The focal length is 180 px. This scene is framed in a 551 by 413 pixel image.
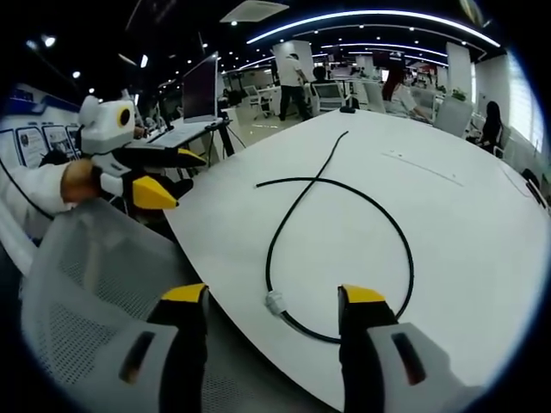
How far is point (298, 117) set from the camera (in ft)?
12.268

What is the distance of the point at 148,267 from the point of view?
0.225 metres

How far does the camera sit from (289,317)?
0.202m

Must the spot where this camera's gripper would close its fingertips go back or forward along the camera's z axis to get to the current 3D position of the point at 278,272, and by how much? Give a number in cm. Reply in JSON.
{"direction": "forward", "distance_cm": 13.7}

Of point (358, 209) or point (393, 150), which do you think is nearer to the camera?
point (358, 209)

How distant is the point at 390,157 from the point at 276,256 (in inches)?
17.94

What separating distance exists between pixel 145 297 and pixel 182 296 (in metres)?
0.170

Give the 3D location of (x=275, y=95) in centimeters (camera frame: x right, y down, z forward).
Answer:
(-1.2, -257.0, 360.4)

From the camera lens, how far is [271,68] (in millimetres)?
4447

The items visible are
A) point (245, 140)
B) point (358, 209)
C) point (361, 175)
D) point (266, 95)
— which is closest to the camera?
point (358, 209)

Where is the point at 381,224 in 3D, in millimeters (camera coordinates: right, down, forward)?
(192, 30, 288)

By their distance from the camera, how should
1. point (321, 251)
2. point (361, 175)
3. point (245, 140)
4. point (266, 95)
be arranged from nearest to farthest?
1. point (321, 251)
2. point (361, 175)
3. point (245, 140)
4. point (266, 95)

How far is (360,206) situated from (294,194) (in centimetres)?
14.4

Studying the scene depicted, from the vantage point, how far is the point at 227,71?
4402mm

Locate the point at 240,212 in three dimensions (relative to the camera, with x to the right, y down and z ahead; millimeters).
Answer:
(-75, 8, 387)

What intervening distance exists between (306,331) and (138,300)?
21.5cm

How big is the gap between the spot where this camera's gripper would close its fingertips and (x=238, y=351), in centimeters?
14.5

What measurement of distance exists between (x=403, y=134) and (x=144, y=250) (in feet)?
3.064

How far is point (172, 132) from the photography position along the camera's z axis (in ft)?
2.021

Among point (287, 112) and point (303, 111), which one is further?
point (287, 112)

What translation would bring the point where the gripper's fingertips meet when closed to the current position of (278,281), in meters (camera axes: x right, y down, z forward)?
(0.000, 0.046, 0.125)

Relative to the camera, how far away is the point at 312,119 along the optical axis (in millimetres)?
872

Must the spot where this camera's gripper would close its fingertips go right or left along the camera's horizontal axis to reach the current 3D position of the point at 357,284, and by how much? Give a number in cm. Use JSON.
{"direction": "right", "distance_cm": 11.1}

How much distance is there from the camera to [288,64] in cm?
267.3

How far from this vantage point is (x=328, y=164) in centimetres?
47.4

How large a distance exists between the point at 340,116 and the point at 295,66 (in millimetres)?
2844

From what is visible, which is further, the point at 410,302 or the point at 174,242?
the point at 174,242
